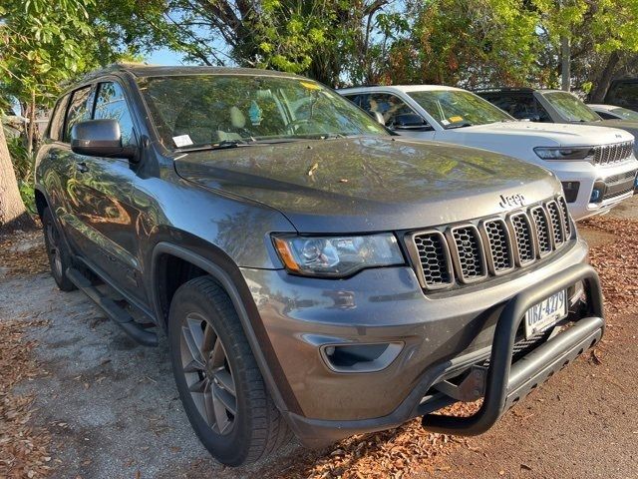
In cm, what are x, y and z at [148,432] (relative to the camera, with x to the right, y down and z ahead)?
(-89, 101, 279)

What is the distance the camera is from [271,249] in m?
1.97

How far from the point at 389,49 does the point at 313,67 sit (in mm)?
1844

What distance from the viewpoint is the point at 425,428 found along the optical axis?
2.12 metres

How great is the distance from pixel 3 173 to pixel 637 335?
7473 mm

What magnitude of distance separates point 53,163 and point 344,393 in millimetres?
3586

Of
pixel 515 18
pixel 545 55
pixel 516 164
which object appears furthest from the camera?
pixel 545 55

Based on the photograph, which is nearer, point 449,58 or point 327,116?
point 327,116

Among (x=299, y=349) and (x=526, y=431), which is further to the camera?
(x=526, y=431)

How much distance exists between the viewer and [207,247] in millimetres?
2199

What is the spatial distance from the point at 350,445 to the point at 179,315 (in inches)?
40.2

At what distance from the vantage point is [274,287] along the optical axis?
1.93 m

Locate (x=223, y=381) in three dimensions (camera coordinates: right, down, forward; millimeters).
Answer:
(-417, 622, 2336)

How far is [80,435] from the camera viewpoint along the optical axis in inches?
109

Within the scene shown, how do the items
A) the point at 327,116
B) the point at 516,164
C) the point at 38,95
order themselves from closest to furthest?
1. the point at 516,164
2. the point at 327,116
3. the point at 38,95

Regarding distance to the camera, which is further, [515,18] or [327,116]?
[515,18]

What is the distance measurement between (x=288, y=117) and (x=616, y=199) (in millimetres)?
4112

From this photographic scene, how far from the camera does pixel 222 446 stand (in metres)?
2.38

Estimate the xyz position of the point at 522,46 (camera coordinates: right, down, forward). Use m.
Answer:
(4.41, -4.17, 11.54)

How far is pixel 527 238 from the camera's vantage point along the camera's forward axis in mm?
2314

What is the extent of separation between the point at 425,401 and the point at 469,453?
721 millimetres

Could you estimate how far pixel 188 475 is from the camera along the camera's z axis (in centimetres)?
245

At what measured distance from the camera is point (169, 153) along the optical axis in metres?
2.73
